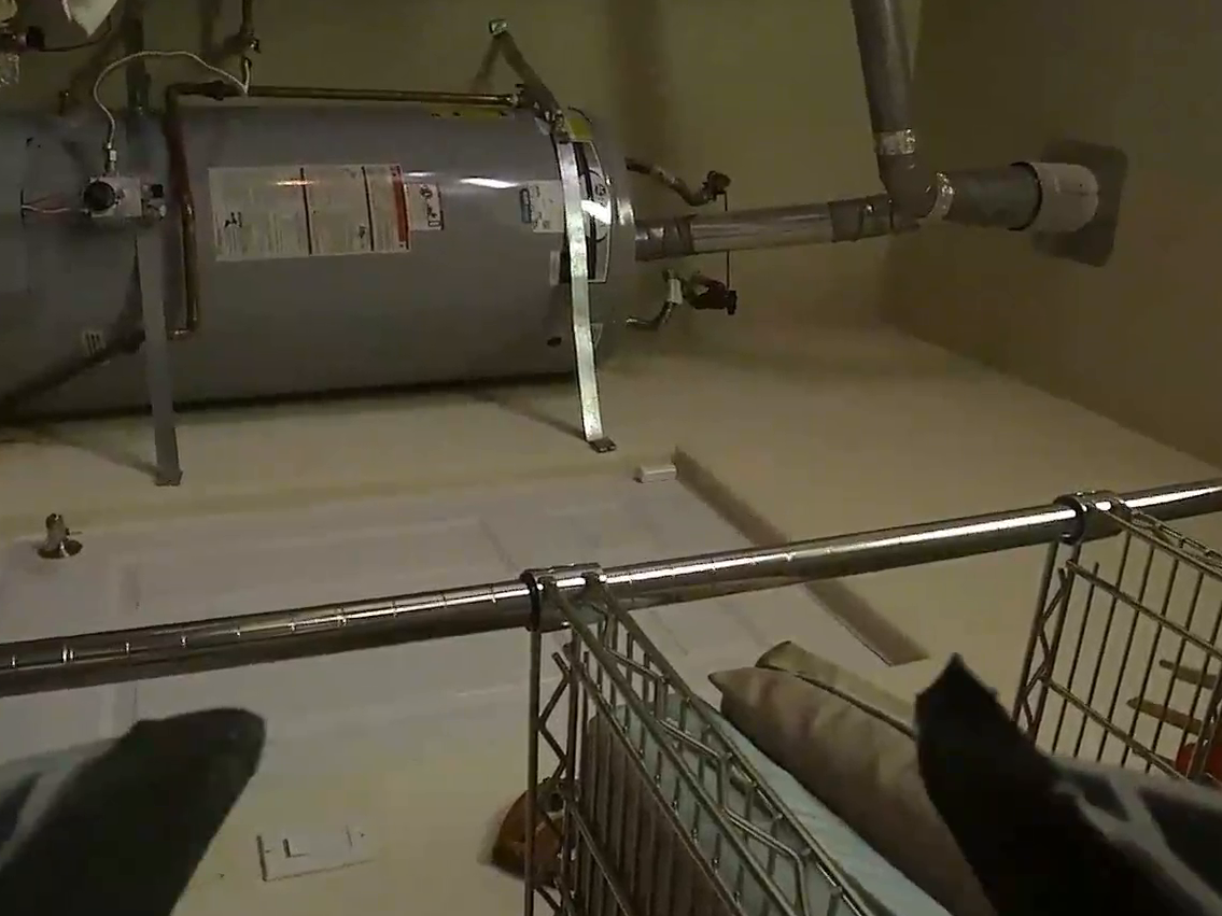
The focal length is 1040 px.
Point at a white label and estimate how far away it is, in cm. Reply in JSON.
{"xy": [328, 209], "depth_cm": 203.1}
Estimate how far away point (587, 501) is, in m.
1.948
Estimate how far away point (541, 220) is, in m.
2.195
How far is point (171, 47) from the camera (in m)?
2.251
